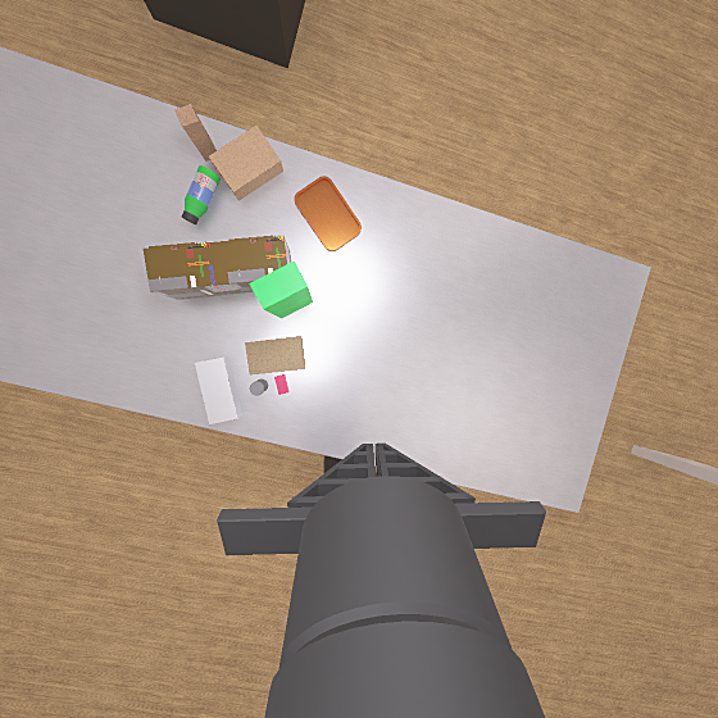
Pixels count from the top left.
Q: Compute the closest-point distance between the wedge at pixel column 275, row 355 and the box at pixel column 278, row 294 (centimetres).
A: 4
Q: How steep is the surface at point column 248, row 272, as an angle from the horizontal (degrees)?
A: 0
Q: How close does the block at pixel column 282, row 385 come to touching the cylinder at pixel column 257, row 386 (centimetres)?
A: 2
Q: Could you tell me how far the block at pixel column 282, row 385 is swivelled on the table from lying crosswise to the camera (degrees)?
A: 77
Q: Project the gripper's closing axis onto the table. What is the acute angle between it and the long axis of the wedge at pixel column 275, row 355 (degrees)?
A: 6
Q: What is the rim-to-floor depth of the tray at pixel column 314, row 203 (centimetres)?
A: 1
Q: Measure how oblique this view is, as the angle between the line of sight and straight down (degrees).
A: 7
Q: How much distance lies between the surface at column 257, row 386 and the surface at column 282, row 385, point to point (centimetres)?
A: 6
